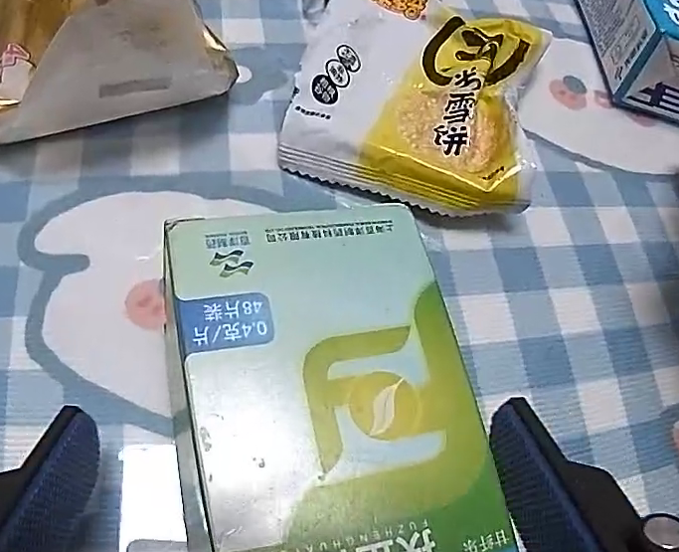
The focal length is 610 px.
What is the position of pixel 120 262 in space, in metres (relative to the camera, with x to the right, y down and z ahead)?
(-0.058, -0.004, 0.155)

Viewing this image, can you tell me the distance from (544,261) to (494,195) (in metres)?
0.028

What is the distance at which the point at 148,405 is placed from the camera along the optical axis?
0.454ft

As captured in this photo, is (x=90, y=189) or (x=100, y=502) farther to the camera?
(x=90, y=189)

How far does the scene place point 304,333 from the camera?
3.97 inches

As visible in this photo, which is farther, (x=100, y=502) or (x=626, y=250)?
(x=626, y=250)

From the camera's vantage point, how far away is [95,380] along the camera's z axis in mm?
139

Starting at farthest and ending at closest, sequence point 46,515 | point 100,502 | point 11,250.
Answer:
1. point 11,250
2. point 100,502
3. point 46,515

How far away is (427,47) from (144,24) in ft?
0.353

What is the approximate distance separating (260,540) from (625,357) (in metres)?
0.129

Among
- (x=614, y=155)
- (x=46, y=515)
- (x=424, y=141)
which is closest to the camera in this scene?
(x=46, y=515)

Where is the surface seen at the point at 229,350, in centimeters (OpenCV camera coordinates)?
(-1.8, 1.2, 9.7)

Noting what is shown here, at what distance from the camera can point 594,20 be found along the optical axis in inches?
9.52

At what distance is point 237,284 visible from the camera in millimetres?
103

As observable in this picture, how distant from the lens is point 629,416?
0.159 m

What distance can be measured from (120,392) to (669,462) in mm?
152

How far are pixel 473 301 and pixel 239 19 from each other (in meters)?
0.134

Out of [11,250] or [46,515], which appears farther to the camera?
[11,250]

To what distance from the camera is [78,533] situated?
12.0 cm

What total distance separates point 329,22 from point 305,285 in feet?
0.423

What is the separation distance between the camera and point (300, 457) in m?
0.091

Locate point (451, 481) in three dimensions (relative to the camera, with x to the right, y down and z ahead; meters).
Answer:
(0.018, 0.033, 0.093)

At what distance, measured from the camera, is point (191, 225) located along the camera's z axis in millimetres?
106
